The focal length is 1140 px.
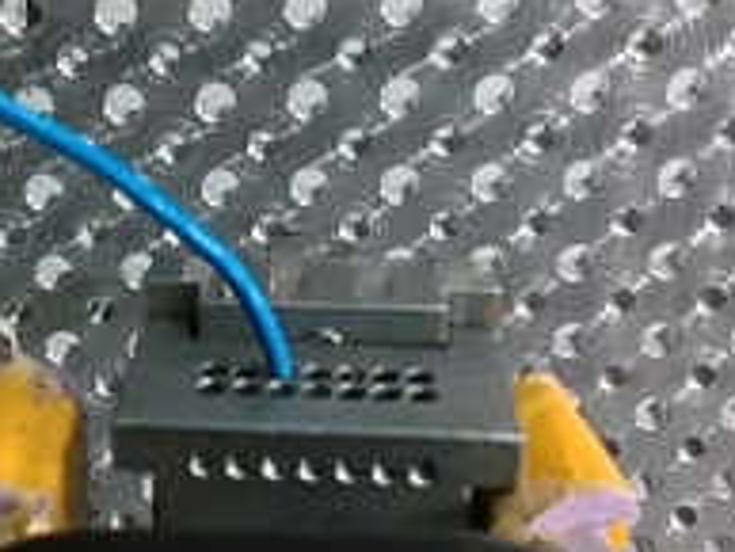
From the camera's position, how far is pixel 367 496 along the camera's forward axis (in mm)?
132

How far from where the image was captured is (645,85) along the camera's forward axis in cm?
24.3

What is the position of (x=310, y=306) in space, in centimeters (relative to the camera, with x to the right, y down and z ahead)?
(-0.7, 0.4, 14.0)

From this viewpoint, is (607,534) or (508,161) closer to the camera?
(607,534)

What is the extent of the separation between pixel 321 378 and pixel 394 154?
0.378 ft

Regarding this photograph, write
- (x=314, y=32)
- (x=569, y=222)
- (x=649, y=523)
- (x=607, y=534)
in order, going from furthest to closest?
(x=649, y=523) → (x=569, y=222) → (x=314, y=32) → (x=607, y=534)

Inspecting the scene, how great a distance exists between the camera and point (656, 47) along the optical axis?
240 millimetres

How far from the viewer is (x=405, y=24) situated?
23.5 centimetres

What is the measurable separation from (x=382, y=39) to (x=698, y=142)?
0.232ft

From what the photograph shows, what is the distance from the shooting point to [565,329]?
0.27m

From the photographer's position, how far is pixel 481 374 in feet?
0.46

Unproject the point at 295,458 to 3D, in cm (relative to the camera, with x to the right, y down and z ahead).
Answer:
(-0.8, 2.1, 13.1)

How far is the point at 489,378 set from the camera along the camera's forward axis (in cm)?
13.9

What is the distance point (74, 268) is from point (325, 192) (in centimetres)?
5.9

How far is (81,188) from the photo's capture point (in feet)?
0.81

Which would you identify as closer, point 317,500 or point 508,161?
point 317,500

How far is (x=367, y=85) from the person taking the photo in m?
0.24

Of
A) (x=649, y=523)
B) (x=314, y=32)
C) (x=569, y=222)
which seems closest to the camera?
(x=314, y=32)

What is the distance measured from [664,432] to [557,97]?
0.09 metres

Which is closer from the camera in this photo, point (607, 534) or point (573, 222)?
point (607, 534)

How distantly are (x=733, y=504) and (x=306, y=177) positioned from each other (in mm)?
133

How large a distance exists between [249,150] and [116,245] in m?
0.04

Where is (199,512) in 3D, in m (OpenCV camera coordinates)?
(-0.020, 0.028, 0.133)
